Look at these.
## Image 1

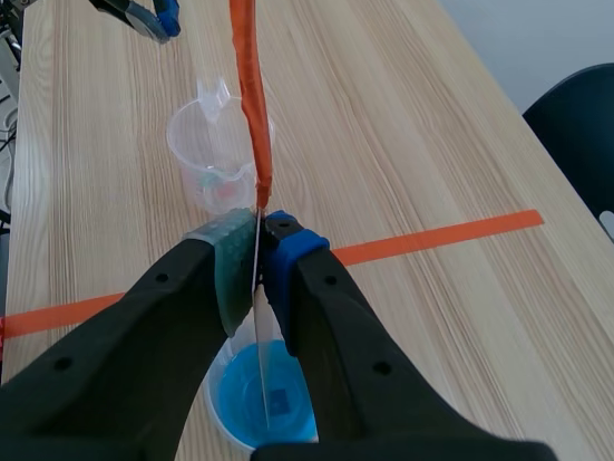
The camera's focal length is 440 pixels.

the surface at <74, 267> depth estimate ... 16 in
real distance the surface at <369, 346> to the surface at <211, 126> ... 15 in
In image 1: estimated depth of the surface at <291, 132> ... 20 in
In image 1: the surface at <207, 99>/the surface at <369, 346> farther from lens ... the surface at <207, 99>
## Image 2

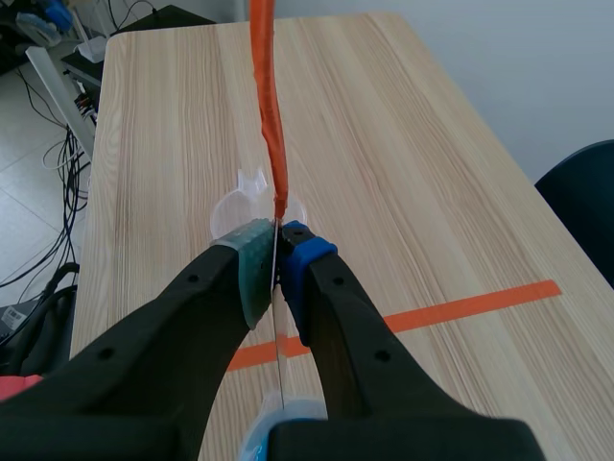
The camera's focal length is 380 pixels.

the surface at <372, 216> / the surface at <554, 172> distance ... 12 in
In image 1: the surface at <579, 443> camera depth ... 14 in
